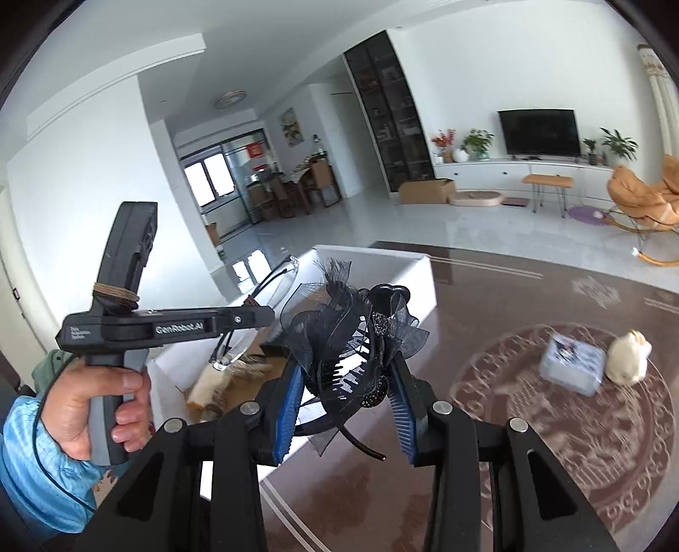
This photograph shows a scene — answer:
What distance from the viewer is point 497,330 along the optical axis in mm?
351

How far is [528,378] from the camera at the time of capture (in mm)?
261

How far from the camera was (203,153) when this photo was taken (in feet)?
13.541

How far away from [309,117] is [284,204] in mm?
1669

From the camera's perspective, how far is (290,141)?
173.96 inches

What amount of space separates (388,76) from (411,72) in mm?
370

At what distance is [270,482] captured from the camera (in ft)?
0.831

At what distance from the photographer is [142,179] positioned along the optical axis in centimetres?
140.0

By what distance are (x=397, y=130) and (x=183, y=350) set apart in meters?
3.369

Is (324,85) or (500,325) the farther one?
(324,85)

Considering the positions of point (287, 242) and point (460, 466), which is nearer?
point (460, 466)

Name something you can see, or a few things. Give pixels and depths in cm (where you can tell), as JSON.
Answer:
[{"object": "table", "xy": [555, 442]}, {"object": "hair clip", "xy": [352, 340], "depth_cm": 11.7}]

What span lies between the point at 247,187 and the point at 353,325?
550.5 centimetres

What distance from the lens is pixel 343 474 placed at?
245mm

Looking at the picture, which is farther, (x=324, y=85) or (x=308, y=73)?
(x=324, y=85)

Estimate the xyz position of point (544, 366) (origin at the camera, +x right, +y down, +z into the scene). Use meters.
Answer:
(0.248, 0.094, 0.244)

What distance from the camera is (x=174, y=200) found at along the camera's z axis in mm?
1643

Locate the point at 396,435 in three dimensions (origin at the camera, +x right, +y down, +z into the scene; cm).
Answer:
(6.2, 17.1, 27.3)
